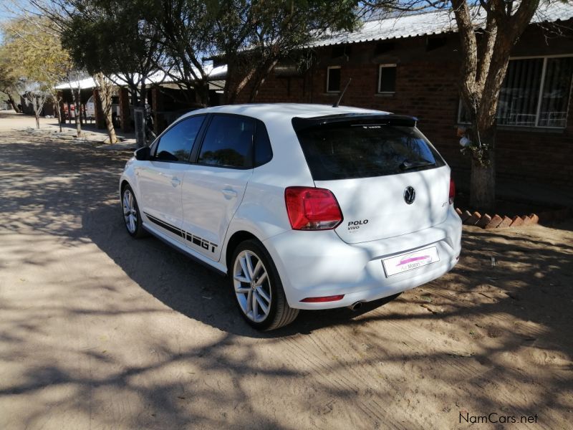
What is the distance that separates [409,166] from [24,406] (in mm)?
3006

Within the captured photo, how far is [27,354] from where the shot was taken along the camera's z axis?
10.8ft

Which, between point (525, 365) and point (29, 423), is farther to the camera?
point (525, 365)

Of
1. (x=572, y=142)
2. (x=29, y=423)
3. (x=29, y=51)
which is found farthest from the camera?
(x=29, y=51)

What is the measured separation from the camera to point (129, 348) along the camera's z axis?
340 centimetres

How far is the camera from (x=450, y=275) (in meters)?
4.78

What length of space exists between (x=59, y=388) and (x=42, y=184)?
7.95 metres

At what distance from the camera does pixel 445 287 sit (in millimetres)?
4500

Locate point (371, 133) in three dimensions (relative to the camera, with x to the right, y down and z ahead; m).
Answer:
(0.65, -0.62, 3.63)

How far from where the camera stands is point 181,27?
10.1m

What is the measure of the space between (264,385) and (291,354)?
1.33 feet

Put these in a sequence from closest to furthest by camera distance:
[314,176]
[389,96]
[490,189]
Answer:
[314,176] → [490,189] → [389,96]

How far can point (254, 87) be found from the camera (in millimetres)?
11344

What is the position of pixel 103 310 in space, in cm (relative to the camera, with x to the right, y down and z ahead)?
(-155, 81, 400)

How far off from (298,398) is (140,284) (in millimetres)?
2266

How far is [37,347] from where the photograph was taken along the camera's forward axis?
134 inches

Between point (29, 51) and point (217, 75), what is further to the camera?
point (29, 51)

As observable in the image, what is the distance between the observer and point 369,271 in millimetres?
3225

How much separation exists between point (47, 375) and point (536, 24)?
367 inches

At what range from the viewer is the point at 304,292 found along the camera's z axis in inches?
125

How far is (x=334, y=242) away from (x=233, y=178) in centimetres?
107

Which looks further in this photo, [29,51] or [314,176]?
[29,51]

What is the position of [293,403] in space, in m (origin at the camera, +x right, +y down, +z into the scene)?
(0.04, 1.12, 2.83)
